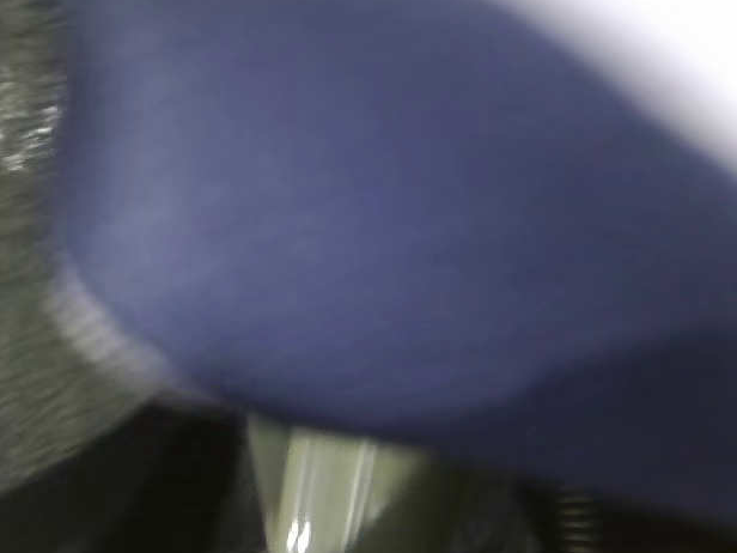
What depth would a depth sensor at the camera report for the surface at 217,515? Use mm. Roughly is fine. Number only. 75
Give me the depth of the surface at 128,496. Use mm. Roughly is fine. Number only. 69
Where along the depth axis is the surface at 213,462, counting from the camera? Use mm. Roughly is fine. Number only. 78
From where this photo was taken, how far away is the surface at 227,511? Use mm. Roughly is fine. Number only. 81
Looking at this photo, what's the depth of the surface at 139,506? Use mm. Roughly is fine. Number only. 67
Find out if the surface at 241,474 is farther than 40 mm from the camera
Answer yes or no. Yes
how about the surface at 570,494, is it farther than 40 mm from the camera
Answer yes or no. Yes
